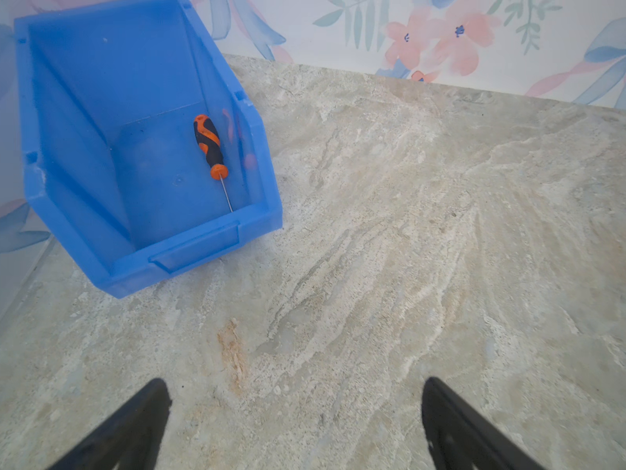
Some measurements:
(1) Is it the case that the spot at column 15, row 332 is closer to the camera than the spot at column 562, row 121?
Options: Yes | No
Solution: Yes
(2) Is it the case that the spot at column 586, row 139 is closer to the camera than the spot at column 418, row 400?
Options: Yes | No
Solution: No
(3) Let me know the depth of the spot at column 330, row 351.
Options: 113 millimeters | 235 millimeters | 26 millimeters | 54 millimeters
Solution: 235 millimeters
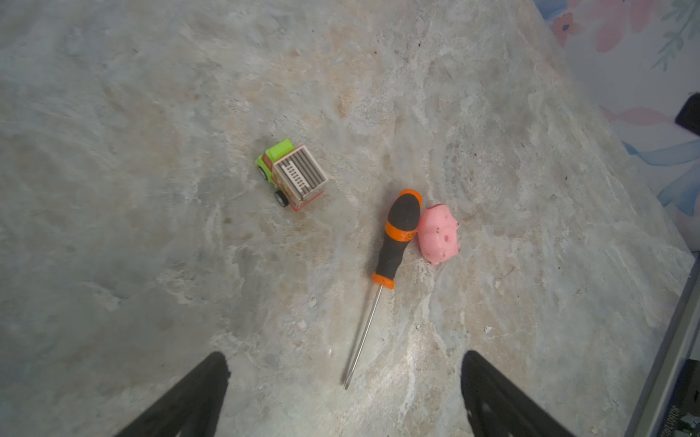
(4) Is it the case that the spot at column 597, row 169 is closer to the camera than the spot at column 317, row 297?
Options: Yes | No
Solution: No
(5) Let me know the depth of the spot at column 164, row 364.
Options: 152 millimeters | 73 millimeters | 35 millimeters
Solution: 152 millimeters
